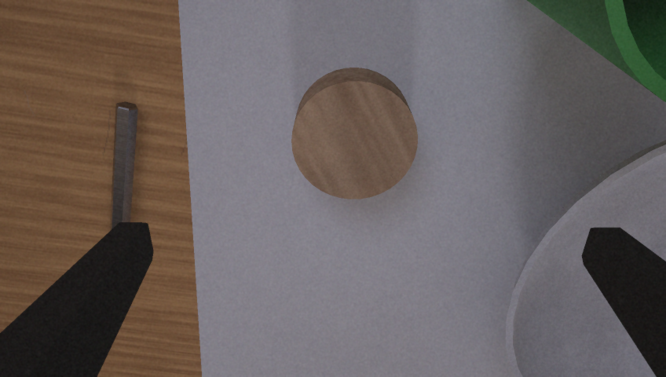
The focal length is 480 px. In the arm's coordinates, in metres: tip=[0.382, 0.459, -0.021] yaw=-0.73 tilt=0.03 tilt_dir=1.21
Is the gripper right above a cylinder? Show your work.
Cylinder: pixel (354, 134)
Going straight down, the gripper lands at: (358, 138)
Offset right in the image ≈ -0.001 m
Offset up in the image ≈ 0.001 m
Image right, in the arm's axes = (cos(yaw), sin(yaw)) = (cos(-0.73), sin(-0.73)) = (0.745, -0.667)
Image up, in the arm's axes = (-sin(yaw), cos(yaw)) = (0.667, 0.745)
Move = offset right × image right + offset up × image up = -0.001 × (0.745, -0.667) + 0.001 × (0.667, 0.745) = (0.000, 0.001) m
Goal = tip + move = (0.382, 0.459) + (0.000, 0.001) = (0.382, 0.460) m
Distance to move = √(0.000² + 0.001²) = 0.001 m
Lined up (within 0.02 m)? 0.001 < 0.02, so yes
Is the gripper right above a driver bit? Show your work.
Driver bit: pixel (123, 162)
Going straight down, the gripper lands at: (358, 138)
Offset right in the image ≈ -0.099 m
Offset up in the image ≈ -0.019 m
Image right, in the arm's axes = (cos(yaw), sin(yaw)) = (cos(-0.73), sin(-0.73)) = (0.745, -0.667)
Image up, in the arm's axes = (-sin(yaw), cos(yaw)) = (0.667, 0.745)
Move = offset right × image right + offset up × image up = -0.099 × (0.745, -0.667) + (-0.019) × (0.667, 0.745) = (-0.086, 0.052) m
Goal = tip + move = (0.382, 0.459) + (-0.086, 0.052) = (0.296, 0.511) m
Distance to move = √((-0.086)² + 0.052²) = 0.100 m
Lined up (within 0.02 m)? 0.100 ≥ 0.02, so no
